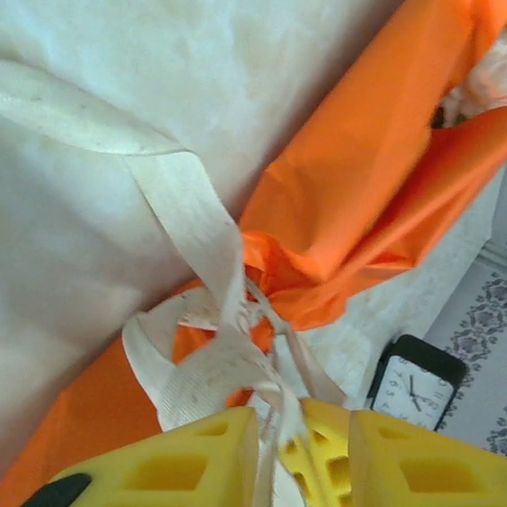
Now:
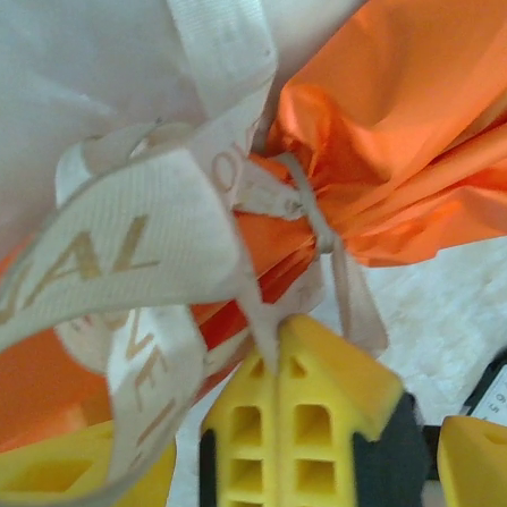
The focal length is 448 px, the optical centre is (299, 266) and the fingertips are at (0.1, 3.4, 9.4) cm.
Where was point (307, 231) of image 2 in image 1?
[268, 325]
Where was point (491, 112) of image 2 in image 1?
[370, 224]
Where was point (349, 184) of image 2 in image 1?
[291, 289]
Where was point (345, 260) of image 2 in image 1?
[296, 337]
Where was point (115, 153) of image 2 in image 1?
[164, 323]
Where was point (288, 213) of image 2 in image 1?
[257, 321]
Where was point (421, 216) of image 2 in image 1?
[337, 292]
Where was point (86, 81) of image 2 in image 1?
[95, 267]
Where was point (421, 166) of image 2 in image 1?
[336, 267]
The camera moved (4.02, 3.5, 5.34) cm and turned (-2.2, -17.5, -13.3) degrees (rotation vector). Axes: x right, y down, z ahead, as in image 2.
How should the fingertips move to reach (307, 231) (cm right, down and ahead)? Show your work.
In image 1: (268, 325)
Lens distortion: small
Corrected for the turn = (268, 325) rotated by (2.2, 17.5, 13.3) degrees = (394, 316)
Parallax in x = 394 - 307 = 87 px
Pixels from centre = 394 - 299 = 95 px
Depth = (focal length × move right - pixels from centre × move ahead) / parallax = (448 × 4.02 - 95 × 5.34) / 87 = (1800.96 - 507.3) / 87 = 1293.66 / 87 = 14.9 cm
Right of the camera = (x - centre x) × depth / focal length = (307 - 299) × 14.9 / 448 = 0.3 cm
Down from the camera = (y - centre y) × depth / focal length = (231 - 266) × 14.9 / 448 = -1.2 cm
From the fingertips = (right, down, depth) - fingertips = (0.3, -1.2, 14.9) - (0.1, 3.4, 9.4) = (0.2, -4.6, 5.5) cm
Would closing now pinch that exact spot? no
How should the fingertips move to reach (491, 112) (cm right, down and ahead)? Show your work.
In image 1: (370, 224)
Lens distortion: small
Corrected for the turn = (370, 224) rotated by (2.2, 17.5, 13.3) degrees = (533, 238)
Parallax in y = 238 - 112 = 126 px
Pixels from centre = 238 - 266 = -28 px
Depth = (focal length × move down - pixels from centre × move ahead) / parallax = (448 × 3.5 - (-28) × 5.34) / 126 = (1568 - (-149.52)) / 126 = 1717.52 / 126 = 13.6 cm
Right of the camera = (x - centre x) × depth / focal length = (491 - 299) × 13.6 / 448 = 5.8 cm
Down from the camera = (y - centre y) × depth / focal length = (112 - 266) × 13.6 / 448 = -4.7 cm
From the fingertips = (right, down, depth) - fingertips = (5.8, -4.7, 13.6) - (0.1, 3.4, 9.4) = (5.7, -8.1, 4.2) cm
Would closing now pinch that exact spot? no
